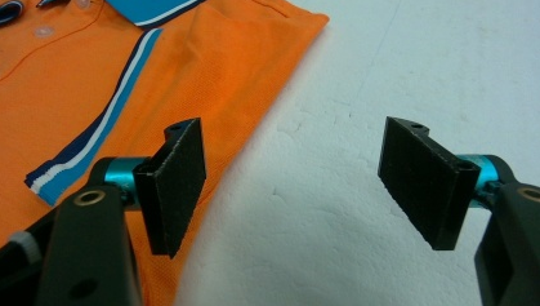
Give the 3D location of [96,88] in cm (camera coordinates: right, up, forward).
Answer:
(-11.1, 4.1, 17.7)

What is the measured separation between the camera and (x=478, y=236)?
11.7 cm

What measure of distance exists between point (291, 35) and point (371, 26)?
6.6 centimetres

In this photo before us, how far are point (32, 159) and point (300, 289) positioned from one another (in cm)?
15.3

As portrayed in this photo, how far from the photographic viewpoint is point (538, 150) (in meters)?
0.140

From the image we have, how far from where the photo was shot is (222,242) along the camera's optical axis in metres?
0.122

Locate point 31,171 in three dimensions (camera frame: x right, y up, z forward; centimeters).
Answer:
(-12.4, -0.9, 14.5)

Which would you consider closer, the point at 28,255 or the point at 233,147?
the point at 28,255

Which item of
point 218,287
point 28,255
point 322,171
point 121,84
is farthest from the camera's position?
point 121,84

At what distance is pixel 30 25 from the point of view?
0.730 feet

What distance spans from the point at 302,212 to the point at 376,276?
39 millimetres

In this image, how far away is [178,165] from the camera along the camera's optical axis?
8.5 cm

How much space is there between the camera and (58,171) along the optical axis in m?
0.140

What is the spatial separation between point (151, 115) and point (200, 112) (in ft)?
0.091

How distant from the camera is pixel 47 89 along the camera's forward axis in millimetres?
178

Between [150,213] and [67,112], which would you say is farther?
[67,112]

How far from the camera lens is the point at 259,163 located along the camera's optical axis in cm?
14.5

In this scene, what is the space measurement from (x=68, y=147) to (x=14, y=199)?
0.110 ft

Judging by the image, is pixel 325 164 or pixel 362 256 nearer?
pixel 362 256

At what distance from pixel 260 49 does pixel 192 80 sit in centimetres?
5.4

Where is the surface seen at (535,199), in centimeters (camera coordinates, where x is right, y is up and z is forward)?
(6.3, -1.1, 6.6)

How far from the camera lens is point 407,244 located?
4.60 inches

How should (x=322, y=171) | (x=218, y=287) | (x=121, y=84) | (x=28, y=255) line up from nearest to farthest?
(x=28, y=255)
(x=218, y=287)
(x=322, y=171)
(x=121, y=84)
